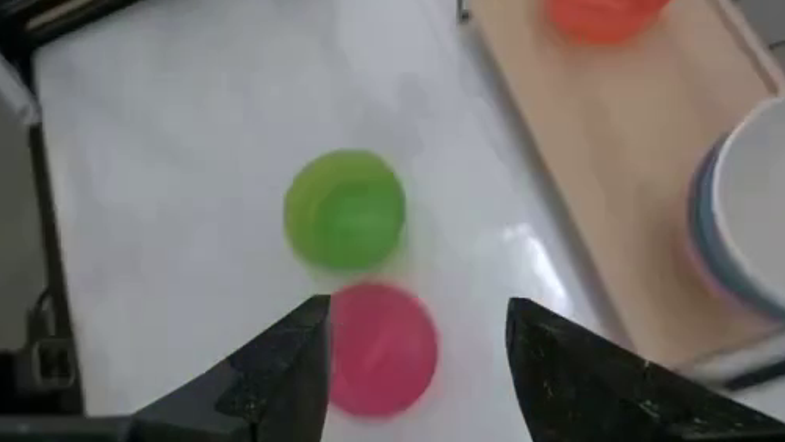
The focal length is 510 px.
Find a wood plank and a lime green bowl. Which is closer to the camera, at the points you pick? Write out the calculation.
Wood plank: pixel (627, 108), depth ≈ 44.1 cm
Lime green bowl: pixel (345, 199), depth ≈ 51.7 cm
Comparison: 44.1 < 51.7
Closer: wood plank
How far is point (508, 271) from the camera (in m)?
0.479
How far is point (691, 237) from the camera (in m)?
0.327
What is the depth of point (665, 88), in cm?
43.8
